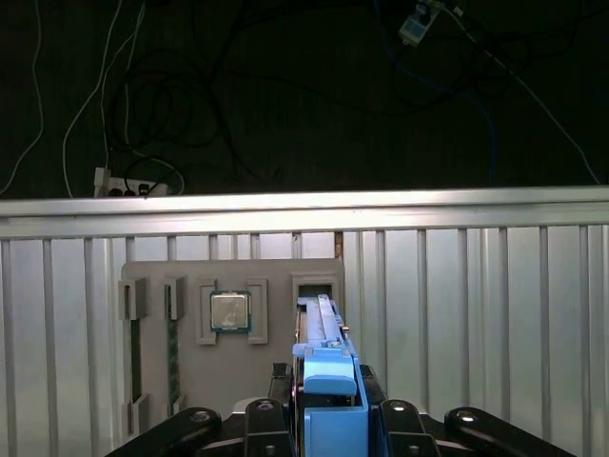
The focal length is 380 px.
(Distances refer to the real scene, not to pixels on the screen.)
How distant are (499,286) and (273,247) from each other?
0.222 meters

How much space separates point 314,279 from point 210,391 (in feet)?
0.482

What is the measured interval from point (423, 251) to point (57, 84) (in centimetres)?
131.2

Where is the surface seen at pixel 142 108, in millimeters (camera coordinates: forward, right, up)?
(1179, -512, 396)

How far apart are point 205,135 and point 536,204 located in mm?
1017

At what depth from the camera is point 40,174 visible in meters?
1.184

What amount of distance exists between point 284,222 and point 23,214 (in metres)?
0.249

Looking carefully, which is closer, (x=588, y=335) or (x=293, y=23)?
(x=588, y=335)

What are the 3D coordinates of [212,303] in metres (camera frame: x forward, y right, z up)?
(0.339, -0.083, -0.063)

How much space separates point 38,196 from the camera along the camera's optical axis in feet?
3.889

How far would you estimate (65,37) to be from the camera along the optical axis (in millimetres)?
1179

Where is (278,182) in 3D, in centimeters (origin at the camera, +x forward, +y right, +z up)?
(118.3, -8.2, 16.1)

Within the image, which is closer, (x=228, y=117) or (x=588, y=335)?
(x=588, y=335)

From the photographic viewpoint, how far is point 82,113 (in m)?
1.182

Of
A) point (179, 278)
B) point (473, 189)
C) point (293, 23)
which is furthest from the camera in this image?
point (293, 23)

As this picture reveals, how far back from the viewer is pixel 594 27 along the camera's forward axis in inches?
46.88

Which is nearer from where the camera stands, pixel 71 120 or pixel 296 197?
pixel 296 197

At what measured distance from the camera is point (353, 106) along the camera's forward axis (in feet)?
3.885

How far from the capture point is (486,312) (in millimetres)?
363

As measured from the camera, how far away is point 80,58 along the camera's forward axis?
1180 millimetres

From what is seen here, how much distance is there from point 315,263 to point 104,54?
120.4 cm

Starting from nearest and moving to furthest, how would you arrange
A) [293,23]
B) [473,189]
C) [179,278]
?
[179,278] → [473,189] → [293,23]

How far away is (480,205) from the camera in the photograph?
361 mm
